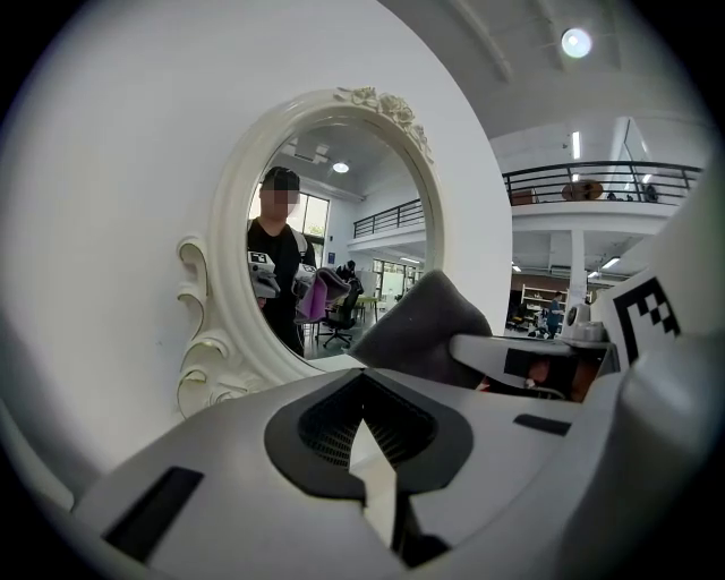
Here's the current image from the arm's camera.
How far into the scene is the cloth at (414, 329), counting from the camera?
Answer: 6.1 inches.
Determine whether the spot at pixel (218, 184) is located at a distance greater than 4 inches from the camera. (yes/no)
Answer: Yes.
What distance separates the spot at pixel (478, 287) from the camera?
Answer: 25.8 inches.
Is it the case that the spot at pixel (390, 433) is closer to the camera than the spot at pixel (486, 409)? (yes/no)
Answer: No.
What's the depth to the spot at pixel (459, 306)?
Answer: 6.1 inches.
